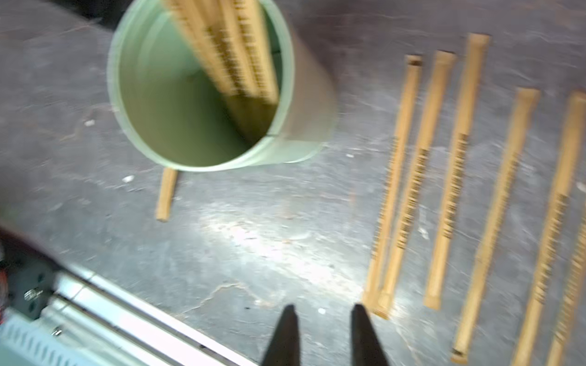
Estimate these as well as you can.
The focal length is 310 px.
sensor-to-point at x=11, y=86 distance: 16.6 in
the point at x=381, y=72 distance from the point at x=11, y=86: 17.9 in
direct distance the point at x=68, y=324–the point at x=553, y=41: 23.1 in
